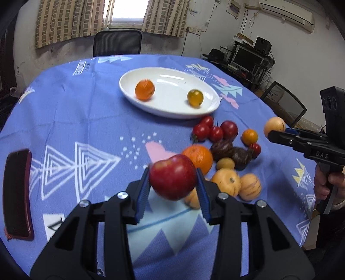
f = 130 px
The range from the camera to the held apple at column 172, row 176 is 9.7 centimetres.
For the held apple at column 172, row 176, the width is 3.8 centimetres.
